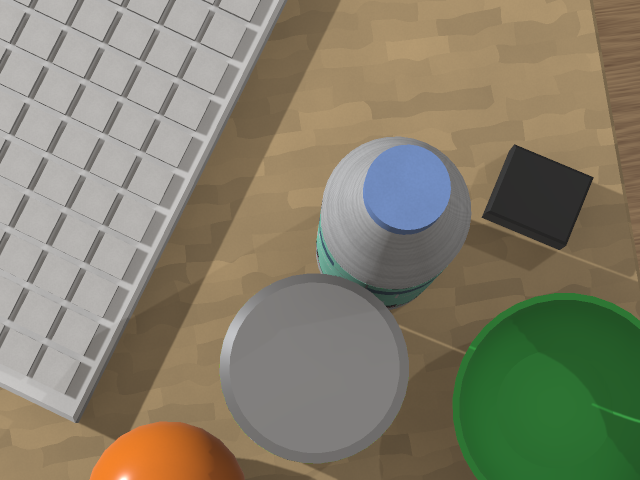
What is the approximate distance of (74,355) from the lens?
2.223ft

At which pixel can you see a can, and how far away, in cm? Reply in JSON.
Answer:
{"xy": [314, 368], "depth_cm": 58.3}

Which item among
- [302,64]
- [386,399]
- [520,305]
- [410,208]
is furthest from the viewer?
[302,64]

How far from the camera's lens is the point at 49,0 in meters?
0.695

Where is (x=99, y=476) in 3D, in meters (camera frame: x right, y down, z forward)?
(-0.093, 0.100, 0.635)

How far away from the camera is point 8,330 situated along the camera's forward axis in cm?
67.8

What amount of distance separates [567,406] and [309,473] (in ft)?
0.400

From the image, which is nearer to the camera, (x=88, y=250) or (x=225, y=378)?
(x=225, y=378)

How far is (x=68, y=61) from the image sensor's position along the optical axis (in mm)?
692

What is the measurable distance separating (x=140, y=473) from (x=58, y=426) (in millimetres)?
78

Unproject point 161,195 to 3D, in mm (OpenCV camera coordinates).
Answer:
(-72, -20, 685)

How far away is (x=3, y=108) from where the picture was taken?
2.258 feet

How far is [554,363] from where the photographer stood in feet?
2.269

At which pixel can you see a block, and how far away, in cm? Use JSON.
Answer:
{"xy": [537, 197], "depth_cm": 68.5}

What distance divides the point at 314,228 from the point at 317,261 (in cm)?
1.6

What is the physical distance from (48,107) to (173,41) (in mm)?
65

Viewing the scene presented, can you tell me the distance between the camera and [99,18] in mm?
694

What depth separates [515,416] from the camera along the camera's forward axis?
0.688 meters

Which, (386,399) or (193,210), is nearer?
(386,399)
